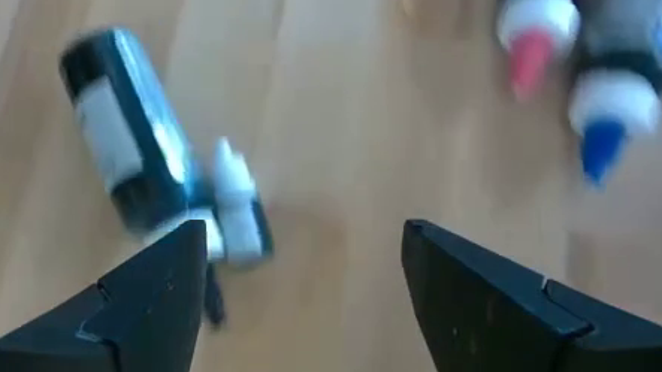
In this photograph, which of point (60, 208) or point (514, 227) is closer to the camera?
point (60, 208)

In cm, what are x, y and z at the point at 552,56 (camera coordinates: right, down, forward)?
(9.0, -5.4, 20.9)

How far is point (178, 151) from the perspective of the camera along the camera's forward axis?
0.168 m

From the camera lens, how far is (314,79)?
0.703 ft

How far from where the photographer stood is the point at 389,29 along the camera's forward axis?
0.735 ft

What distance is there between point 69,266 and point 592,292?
20.7 cm

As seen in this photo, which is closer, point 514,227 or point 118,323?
point 118,323

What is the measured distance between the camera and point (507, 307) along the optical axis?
77mm

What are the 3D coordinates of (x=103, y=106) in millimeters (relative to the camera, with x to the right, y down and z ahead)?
(-83, -29, 168)

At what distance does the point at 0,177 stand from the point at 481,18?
8.83 inches

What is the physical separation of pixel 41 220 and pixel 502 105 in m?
0.202

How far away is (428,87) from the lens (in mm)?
219

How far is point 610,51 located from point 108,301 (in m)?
0.206

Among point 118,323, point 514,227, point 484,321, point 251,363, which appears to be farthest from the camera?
point 514,227

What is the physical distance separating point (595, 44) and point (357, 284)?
136mm

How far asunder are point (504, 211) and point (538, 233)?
1.6 centimetres

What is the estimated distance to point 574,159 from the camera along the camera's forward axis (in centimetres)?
21.8

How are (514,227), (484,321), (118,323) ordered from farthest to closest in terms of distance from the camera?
(514,227), (484,321), (118,323)

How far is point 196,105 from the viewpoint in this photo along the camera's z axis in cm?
20.5

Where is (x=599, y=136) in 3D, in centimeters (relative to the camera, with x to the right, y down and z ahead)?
(10.2, -1.9, 19.9)

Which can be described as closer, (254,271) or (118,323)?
(118,323)

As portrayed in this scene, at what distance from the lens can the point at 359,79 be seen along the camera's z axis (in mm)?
217

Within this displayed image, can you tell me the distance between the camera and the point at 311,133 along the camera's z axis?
208 mm
